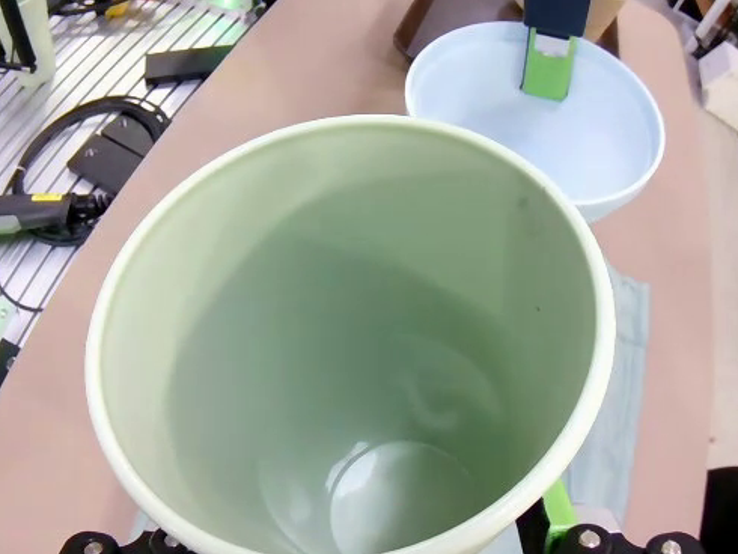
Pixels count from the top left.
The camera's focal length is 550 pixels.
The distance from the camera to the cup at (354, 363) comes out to 0.157 meters.
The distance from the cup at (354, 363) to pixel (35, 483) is 0.315 meters.
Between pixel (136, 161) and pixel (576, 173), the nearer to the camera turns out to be pixel (576, 173).
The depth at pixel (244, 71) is 0.553 meters.
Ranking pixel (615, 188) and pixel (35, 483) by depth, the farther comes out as pixel (35, 483).
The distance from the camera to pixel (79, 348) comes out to 0.380 meters.
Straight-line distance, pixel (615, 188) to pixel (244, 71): 0.454 meters.
